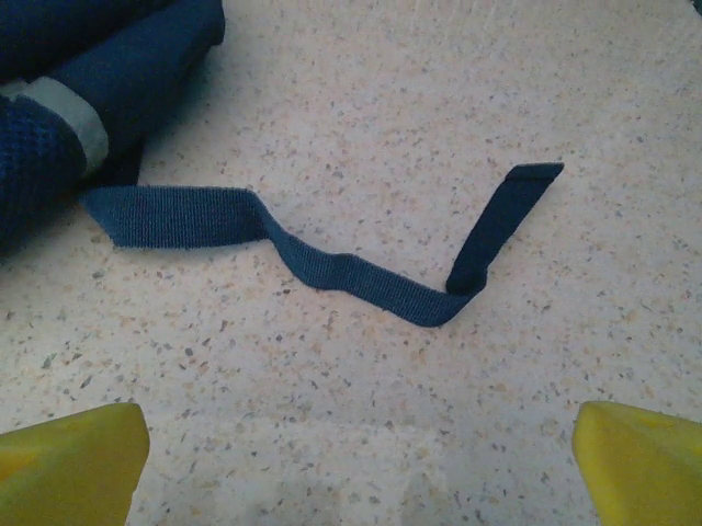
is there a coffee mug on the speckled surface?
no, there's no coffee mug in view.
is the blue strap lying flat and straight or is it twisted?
it's twisted and bent along its length.
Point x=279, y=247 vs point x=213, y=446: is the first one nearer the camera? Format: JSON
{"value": false}
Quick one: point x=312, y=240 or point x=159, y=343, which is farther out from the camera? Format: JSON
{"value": "point x=312, y=240"}
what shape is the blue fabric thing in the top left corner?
it's roughly a rolled-up, tube-like shape.
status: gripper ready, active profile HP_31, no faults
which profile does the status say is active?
the active profile is HP_31.
